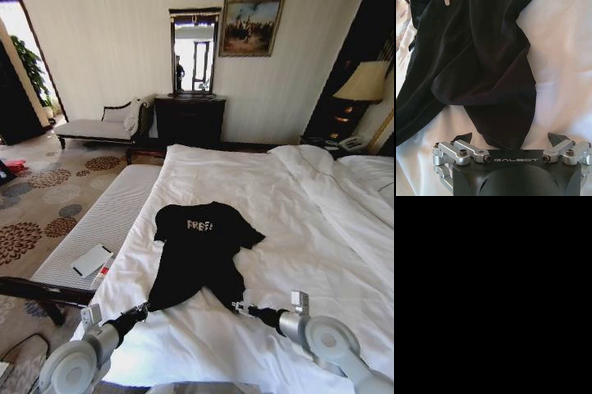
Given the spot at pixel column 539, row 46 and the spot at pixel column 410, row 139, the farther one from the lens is the spot at pixel column 410, row 139.
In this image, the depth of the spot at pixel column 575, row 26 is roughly 0.228 m.
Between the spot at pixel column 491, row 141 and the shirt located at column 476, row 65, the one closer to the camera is the spot at pixel column 491, row 141.
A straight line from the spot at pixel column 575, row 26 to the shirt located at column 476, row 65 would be 0.167 m long.
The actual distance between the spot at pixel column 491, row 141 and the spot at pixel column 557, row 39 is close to 0.180 m.
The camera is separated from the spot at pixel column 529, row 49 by 0.261 m.
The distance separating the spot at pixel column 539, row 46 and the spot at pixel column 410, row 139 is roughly 0.300 m.
